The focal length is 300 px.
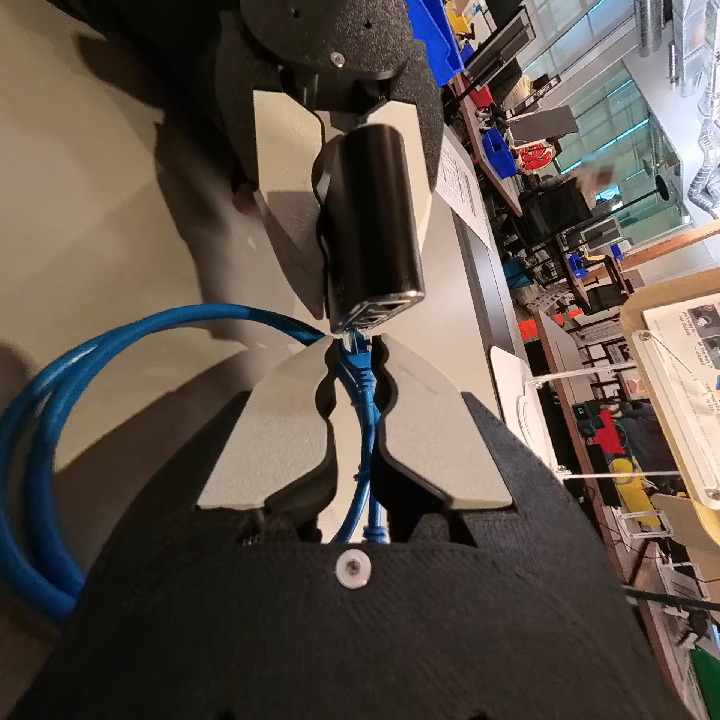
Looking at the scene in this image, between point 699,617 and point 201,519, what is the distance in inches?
82.70

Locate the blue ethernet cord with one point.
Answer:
(360, 374)

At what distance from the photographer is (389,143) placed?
89 mm

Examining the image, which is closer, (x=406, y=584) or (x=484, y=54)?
(x=406, y=584)

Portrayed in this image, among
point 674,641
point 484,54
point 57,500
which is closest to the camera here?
point 57,500

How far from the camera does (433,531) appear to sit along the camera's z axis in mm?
58

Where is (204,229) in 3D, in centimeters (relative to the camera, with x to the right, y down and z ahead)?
(-9.1, -7.6, 17.6)

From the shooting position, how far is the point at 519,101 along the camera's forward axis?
4063 millimetres

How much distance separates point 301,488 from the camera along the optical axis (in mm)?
68

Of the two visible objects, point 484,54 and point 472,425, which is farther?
point 484,54

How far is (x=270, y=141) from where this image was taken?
12.1cm

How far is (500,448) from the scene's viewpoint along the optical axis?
0.076 meters

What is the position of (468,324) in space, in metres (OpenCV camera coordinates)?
(0.148, -0.049, 0.411)

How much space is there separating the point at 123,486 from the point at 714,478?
0.528 meters

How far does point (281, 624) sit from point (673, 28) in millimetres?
8100

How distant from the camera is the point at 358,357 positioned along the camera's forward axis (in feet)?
0.447

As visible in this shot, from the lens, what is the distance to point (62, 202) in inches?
5.20

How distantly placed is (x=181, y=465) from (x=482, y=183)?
4430 millimetres
